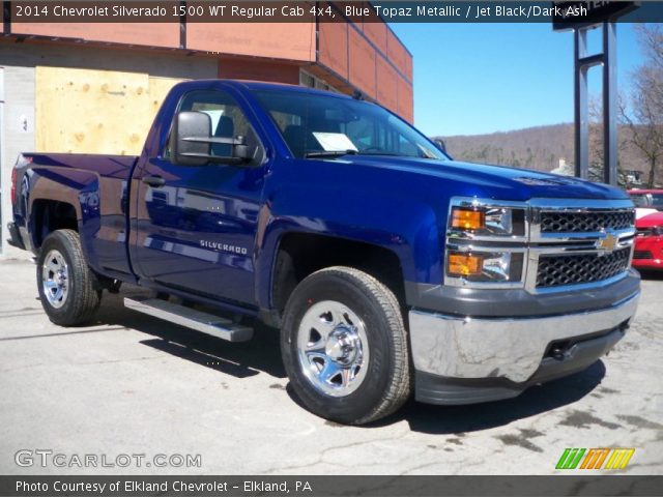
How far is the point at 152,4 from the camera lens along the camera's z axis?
11883 millimetres

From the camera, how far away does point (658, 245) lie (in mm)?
10062

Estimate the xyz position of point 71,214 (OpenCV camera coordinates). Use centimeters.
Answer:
(-236, -31, 656)

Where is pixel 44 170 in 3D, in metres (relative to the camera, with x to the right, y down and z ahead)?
(-2.53, -0.69, 6.35)

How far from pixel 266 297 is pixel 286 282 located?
0.51 feet

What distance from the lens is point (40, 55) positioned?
37.1 ft

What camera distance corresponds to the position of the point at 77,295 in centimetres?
598

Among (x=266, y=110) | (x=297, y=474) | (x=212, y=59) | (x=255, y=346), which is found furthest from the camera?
(x=212, y=59)

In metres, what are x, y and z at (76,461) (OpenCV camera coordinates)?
(-1.22, 1.02, 3.45)

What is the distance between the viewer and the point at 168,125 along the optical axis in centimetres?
531

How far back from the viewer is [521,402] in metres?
4.52

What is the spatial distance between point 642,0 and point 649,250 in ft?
11.3

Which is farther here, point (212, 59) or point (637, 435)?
point (212, 59)

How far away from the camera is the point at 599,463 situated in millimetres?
3588

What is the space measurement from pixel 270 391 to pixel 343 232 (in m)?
1.35

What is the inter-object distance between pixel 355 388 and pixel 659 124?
28655 mm

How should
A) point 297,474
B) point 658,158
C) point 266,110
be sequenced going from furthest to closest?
1. point 658,158
2. point 266,110
3. point 297,474

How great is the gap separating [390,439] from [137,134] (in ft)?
31.4

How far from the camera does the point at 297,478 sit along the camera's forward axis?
332 centimetres

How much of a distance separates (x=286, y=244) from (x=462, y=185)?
3.97ft

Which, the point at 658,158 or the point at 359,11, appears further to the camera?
the point at 658,158

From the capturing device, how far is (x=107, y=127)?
11891 mm

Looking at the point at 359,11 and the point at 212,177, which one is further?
the point at 359,11
